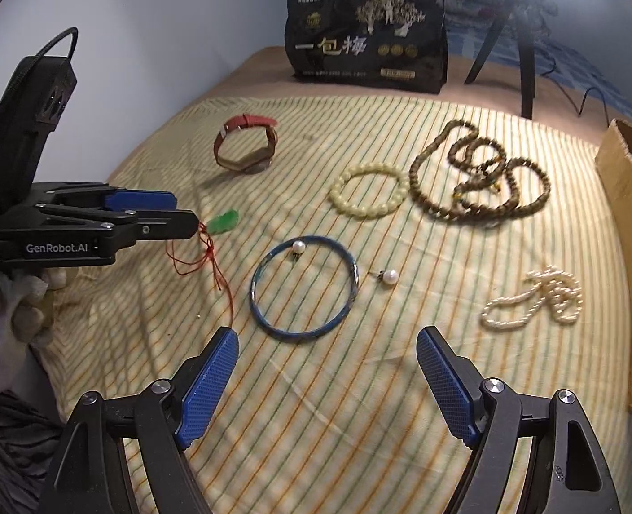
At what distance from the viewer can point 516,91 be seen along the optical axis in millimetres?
278

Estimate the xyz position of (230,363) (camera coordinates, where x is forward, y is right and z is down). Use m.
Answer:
(0.104, -0.036, 0.044)

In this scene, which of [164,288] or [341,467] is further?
[164,288]

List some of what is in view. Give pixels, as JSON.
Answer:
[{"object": "rigid blue bangle", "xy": [304, 288]}, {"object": "pale bead bracelet", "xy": [369, 195]}]

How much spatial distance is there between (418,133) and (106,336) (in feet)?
1.107

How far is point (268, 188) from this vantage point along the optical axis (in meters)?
0.228

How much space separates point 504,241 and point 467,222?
0.030 metres

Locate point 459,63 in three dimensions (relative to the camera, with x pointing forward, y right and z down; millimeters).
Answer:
(359, 255, -352)

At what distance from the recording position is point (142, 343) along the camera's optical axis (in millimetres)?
170

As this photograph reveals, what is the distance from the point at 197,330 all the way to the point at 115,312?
0.322 ft

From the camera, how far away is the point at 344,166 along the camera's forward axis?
8.86 inches

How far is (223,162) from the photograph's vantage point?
0.233 meters

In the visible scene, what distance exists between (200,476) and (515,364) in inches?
7.37

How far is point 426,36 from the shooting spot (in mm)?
237

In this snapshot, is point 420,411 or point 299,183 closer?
point 420,411

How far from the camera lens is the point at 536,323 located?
0.389 ft

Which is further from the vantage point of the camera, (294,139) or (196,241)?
(294,139)

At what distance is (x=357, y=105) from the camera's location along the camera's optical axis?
28.3 cm
